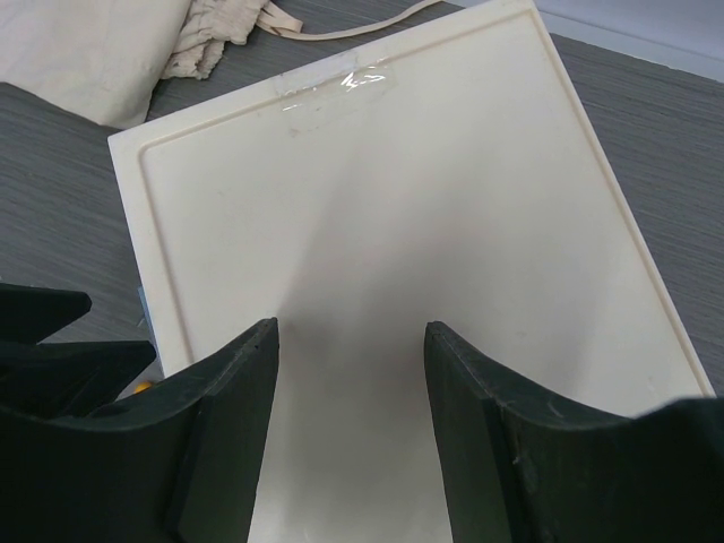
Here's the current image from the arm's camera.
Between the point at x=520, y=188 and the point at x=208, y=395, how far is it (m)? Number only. 0.13
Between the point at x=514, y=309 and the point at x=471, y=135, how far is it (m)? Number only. 0.07
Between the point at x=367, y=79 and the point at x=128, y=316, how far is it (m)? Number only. 0.34
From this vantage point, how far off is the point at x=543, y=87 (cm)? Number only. 16
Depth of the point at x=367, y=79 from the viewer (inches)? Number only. 7
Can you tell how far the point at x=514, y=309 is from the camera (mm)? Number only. 150
